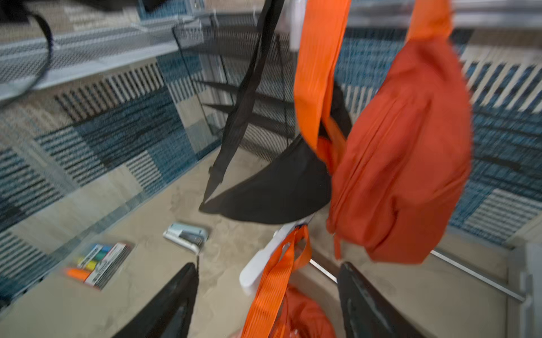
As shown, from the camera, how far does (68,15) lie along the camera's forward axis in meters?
0.386

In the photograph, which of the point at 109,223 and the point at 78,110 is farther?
the point at 109,223

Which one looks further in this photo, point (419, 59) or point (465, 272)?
point (465, 272)

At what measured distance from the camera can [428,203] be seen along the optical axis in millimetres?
170

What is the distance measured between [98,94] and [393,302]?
0.777 meters

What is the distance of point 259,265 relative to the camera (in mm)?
377

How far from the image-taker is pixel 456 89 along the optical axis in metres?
0.150

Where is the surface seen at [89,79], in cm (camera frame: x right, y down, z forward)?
(-42.3, -19.4, 45.0)

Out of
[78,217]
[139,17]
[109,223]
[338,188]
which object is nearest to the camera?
[338,188]

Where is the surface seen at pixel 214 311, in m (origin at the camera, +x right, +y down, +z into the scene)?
(-0.103, 0.259, 0.366)

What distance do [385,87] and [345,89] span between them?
30.1cm

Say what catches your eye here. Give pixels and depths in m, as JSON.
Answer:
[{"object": "hanging bag", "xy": [405, 163], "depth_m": 0.170}]

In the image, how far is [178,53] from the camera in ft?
1.940

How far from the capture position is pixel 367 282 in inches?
3.11

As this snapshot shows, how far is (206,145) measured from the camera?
2.606 feet

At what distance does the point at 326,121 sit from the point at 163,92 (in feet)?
1.837

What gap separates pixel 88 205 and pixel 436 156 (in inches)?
29.59

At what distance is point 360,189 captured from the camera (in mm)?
191
